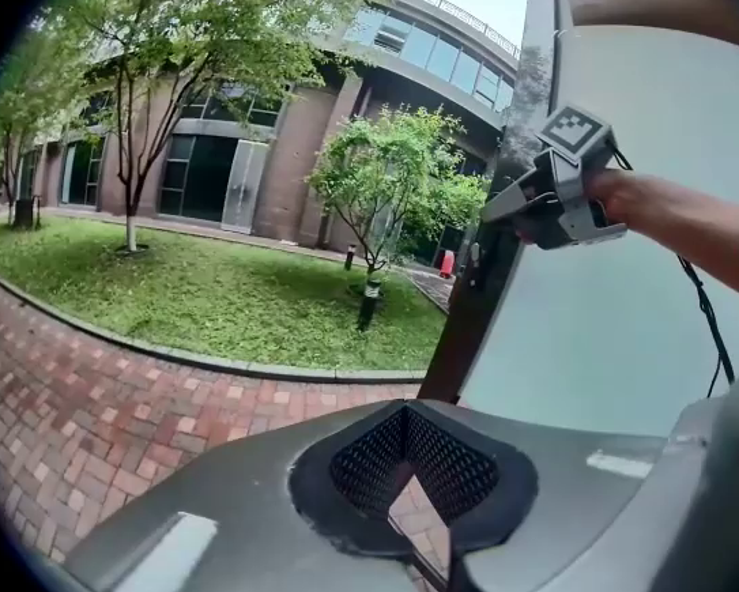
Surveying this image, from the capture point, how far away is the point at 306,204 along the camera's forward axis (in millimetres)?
5317

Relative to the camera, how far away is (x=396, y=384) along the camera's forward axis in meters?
1.475

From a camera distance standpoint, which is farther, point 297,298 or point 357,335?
point 297,298

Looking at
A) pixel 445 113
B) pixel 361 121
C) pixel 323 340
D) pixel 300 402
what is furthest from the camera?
pixel 445 113

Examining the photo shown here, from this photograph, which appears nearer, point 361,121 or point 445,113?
point 361,121

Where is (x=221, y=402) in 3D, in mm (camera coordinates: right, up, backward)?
(-859, -600, -997)

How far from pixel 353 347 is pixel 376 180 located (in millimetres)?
1789

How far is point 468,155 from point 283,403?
716.7 centimetres

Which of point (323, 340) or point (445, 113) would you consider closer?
point (323, 340)

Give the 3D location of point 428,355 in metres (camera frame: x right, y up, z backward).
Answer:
(0.552, -0.583, -1.876)

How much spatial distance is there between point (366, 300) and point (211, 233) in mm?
5012

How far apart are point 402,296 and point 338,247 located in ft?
10.568

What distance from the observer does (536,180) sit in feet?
0.559

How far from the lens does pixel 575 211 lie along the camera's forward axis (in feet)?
0.467

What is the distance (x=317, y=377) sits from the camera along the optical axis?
1.338m

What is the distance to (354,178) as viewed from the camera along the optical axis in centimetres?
212.3

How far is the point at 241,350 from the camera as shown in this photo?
4.591 ft

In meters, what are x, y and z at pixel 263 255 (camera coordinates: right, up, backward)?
(-2.105, 0.786, -3.861)

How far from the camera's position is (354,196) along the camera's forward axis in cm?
227.3

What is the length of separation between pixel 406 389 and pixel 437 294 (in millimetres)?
2882

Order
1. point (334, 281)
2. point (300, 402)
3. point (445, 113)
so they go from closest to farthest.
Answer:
1. point (300, 402)
2. point (334, 281)
3. point (445, 113)

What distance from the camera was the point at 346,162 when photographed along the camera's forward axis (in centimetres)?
233.9

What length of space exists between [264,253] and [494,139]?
7242mm
